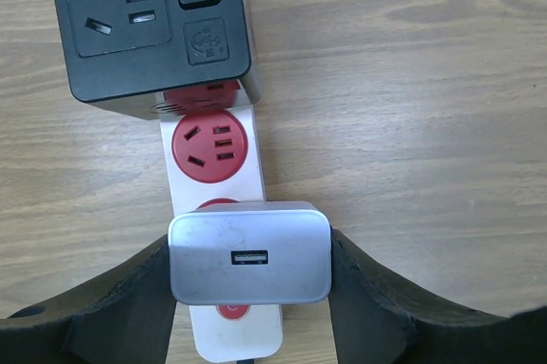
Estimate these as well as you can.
Operator: Distance check: which is closer to the gripper's fingertips, the white power strip or the white charger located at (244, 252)?
A) the white power strip B) the white charger
Robot: B
Operator: Can you tell me whether the black cube adapter is within 15 cm of the gripper's fingertips in a straight line?
A) No B) Yes
Robot: B
